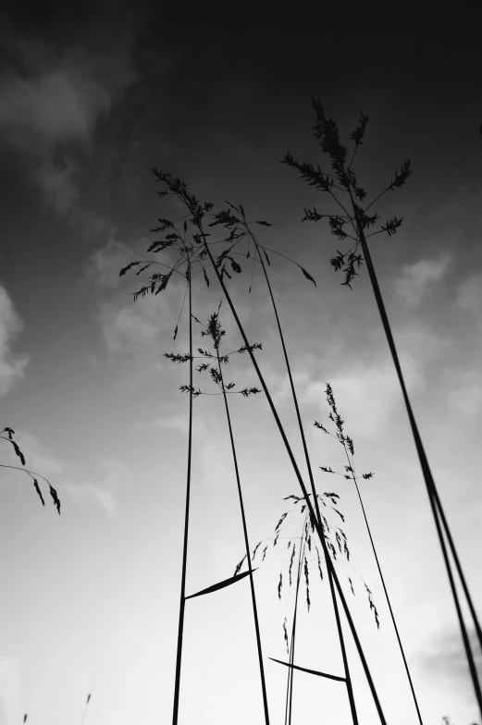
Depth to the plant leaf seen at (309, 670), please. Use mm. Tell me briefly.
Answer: The range from the camera to the plant leaf seen at (309, 670) is 397 millimetres.
